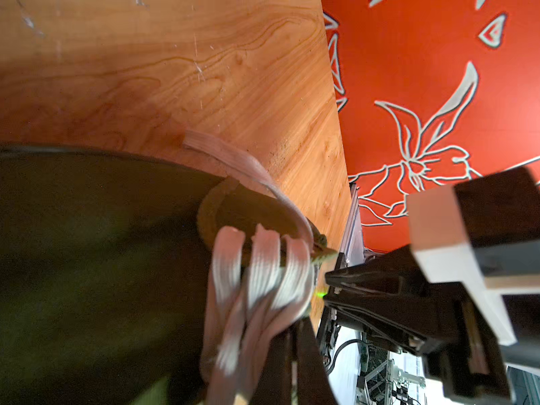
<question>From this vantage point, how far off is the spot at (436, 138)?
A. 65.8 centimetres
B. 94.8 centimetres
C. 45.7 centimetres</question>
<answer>C</answer>
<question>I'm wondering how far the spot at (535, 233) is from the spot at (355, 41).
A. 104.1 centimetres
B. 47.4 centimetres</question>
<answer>B</answer>
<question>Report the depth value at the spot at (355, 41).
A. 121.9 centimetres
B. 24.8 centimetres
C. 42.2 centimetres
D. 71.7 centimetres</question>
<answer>C</answer>
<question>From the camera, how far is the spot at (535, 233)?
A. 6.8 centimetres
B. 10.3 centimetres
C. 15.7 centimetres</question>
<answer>A</answer>
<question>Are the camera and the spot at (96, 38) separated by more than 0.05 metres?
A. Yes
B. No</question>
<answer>A</answer>
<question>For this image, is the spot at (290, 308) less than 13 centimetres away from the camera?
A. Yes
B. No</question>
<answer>A</answer>
